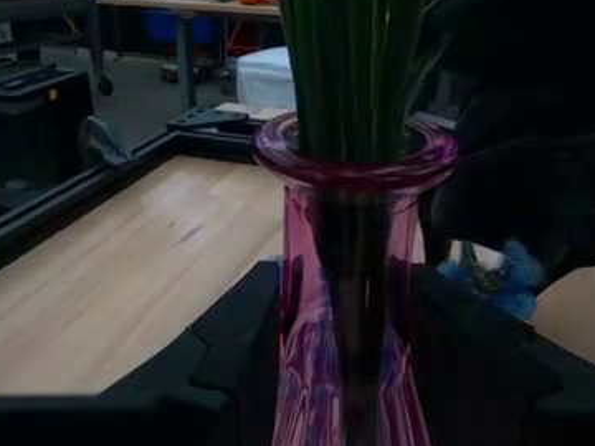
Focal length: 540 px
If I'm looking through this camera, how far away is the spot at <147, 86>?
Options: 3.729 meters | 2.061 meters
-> 3.729 meters
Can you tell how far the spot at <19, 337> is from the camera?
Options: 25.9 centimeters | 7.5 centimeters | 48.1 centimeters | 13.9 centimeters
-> 25.9 centimeters
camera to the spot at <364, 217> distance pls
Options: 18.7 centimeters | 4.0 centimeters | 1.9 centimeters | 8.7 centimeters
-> 8.7 centimeters
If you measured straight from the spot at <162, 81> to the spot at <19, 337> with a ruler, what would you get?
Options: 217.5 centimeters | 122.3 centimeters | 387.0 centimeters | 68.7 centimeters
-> 387.0 centimeters
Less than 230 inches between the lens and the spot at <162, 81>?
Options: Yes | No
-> Yes
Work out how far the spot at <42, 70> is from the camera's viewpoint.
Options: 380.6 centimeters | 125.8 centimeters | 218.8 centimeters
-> 218.8 centimeters
